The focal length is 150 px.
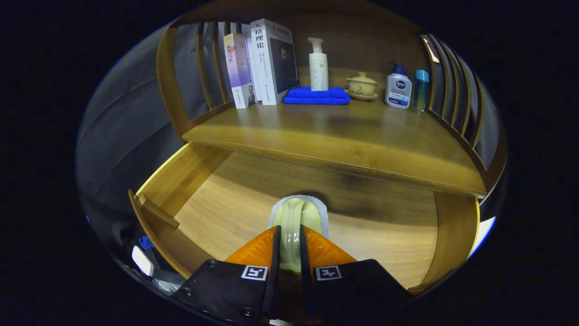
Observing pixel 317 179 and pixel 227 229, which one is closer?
pixel 227 229

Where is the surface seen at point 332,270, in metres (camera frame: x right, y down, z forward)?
(0.021, 0.063, 0.060)

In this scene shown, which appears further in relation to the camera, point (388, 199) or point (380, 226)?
point (388, 199)

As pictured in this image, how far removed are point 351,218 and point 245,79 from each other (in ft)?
1.244

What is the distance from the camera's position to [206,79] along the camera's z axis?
0.233m

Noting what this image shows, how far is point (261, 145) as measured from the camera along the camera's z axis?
0.165 meters

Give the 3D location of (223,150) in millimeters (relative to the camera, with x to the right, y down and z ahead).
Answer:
(-165, -51, 319)

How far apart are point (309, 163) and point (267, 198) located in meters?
0.132

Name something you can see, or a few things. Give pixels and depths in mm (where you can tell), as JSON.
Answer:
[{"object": "countertop", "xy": [334, 136], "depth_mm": 167}, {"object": "folded blue cloth", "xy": [316, 95], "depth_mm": 268}, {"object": "white lotion bottle", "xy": [398, 88], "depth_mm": 224}, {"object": "white pump bottle", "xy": [318, 66], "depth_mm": 257}, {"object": "teal bottle", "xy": [421, 90]}, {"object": "open drawer", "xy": [217, 203], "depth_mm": 238}]

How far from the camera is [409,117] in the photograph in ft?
0.705

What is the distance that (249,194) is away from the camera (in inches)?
9.87

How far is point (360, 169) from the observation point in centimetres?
12.2

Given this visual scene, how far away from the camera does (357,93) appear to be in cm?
28.4

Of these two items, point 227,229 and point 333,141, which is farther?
point 227,229

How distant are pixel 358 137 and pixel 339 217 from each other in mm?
133

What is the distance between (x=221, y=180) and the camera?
28.2cm

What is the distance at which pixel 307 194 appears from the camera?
0.798 ft

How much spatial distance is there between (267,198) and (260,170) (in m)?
0.080
